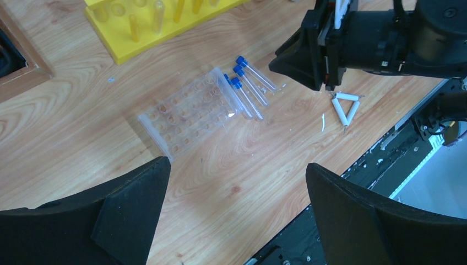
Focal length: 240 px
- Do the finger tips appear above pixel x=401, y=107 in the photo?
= no
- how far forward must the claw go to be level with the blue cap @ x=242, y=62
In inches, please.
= 10.0
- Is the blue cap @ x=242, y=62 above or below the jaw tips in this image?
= above
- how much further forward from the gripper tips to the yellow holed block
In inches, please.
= 9.2
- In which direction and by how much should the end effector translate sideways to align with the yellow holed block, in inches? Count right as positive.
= -6.8
